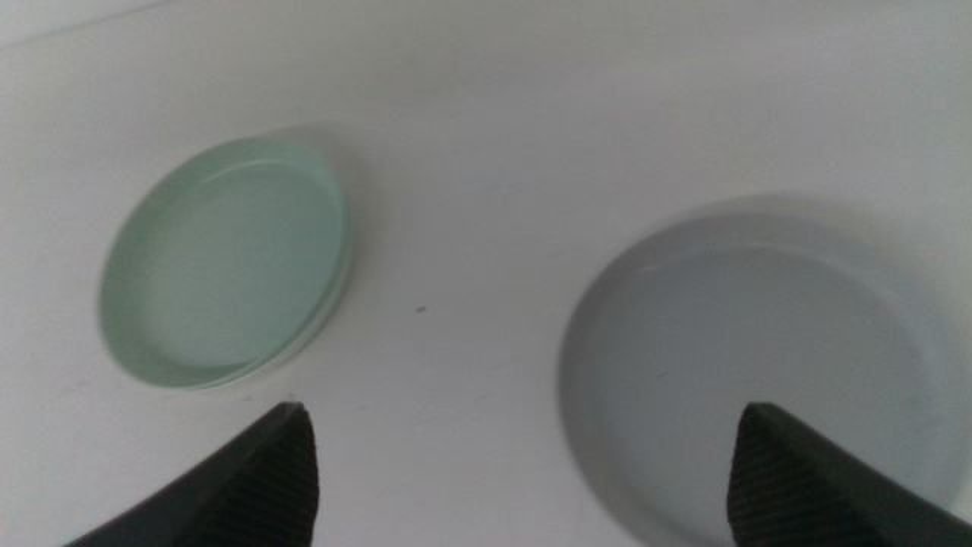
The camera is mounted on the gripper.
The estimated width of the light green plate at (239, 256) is 179 mm.
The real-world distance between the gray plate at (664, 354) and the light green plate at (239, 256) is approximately 290 mm.
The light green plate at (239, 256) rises 20 mm from the work surface.
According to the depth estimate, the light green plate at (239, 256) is 472 mm from the camera.
